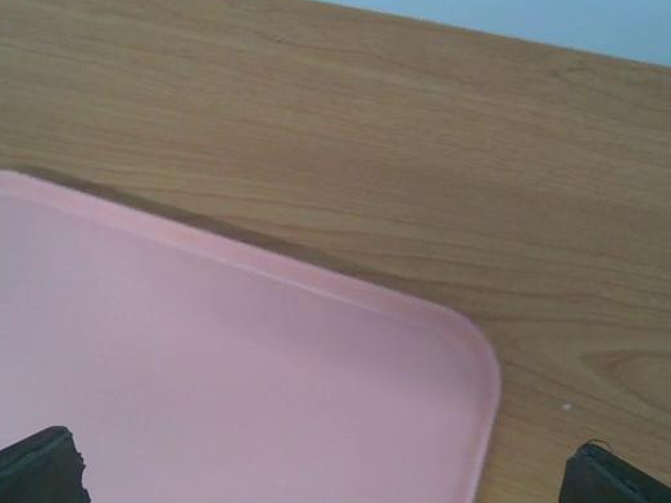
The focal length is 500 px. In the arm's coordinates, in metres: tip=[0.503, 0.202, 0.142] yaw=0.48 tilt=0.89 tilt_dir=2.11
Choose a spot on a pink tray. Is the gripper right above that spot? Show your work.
Pink tray: at (277, 417)
Going straight down, the gripper lands at: (348, 499)
Gap right in the image ≈ -0.032 m
Gap up in the image ≈ 0.035 m
Image right, in the arm's axes = (cos(yaw), sin(yaw)) = (cos(0.48), sin(0.48)) = (0.887, 0.462)
Image up, in the arm's axes = (-sin(yaw), cos(yaw)) = (-0.462, 0.887)
Move = gap right × image right + gap up × image up = -0.032 × (0.887, 0.462) + 0.035 × (-0.462, 0.887) = (-0.045, 0.016) m
New position = tip + move = (0.503, 0.202) + (-0.045, 0.016) = (0.458, 0.218) m
Distance to move = √((-0.045)² + 0.016²) = 0.048 m
Lined up (within 0.02 m)? 0.048 ≥ 0.02, so no
